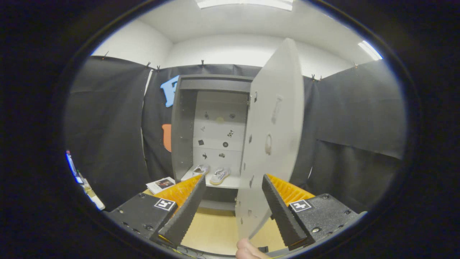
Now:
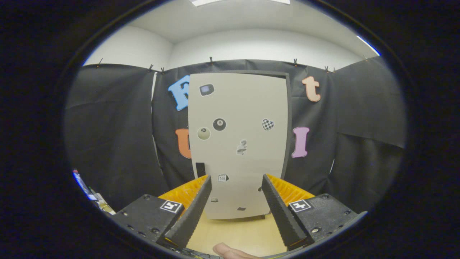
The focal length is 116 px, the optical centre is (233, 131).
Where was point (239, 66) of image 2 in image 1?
[227, 70]
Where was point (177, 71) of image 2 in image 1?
[171, 70]
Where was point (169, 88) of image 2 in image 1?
[162, 86]
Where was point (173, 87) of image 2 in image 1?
[165, 85]
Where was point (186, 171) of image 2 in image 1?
[167, 163]
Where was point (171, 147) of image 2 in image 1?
[156, 140]
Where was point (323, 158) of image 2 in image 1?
[304, 163]
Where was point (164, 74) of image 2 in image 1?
[159, 72]
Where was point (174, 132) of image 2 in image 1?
[161, 126]
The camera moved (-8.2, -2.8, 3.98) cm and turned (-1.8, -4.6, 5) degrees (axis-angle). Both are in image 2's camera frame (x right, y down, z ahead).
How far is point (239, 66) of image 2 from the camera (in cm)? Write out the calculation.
Same point in image 1: (227, 70)
Lens distortion: too large to triangulate
Depth: about 90.7 cm
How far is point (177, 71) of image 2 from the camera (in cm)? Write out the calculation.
Same point in image 1: (171, 70)
Lens distortion: too large to triangulate
Depth: about 95.6 cm
